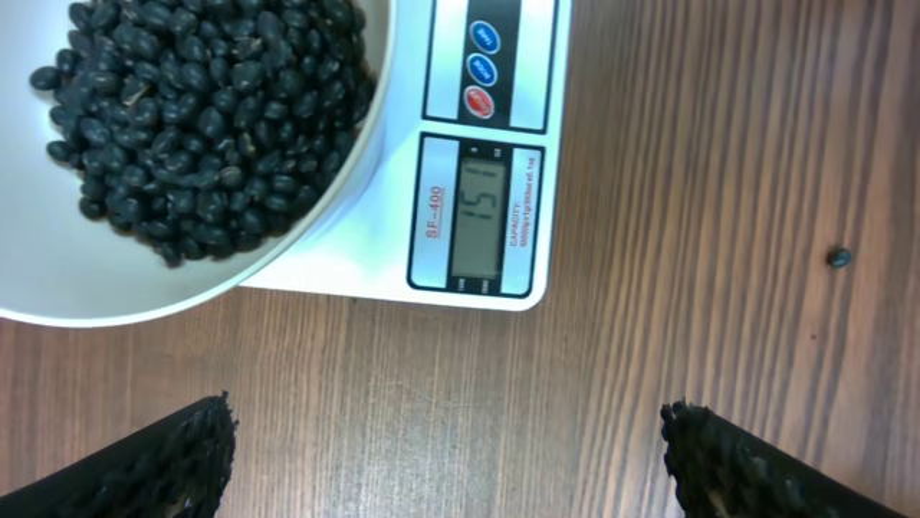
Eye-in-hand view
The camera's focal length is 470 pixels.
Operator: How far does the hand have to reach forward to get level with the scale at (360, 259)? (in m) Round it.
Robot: 0.11 meters
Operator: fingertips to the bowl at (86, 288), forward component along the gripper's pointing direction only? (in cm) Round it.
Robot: 6 centimeters
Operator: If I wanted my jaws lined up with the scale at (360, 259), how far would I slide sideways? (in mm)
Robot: 43 millimeters left
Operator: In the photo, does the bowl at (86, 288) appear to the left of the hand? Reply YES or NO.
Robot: YES
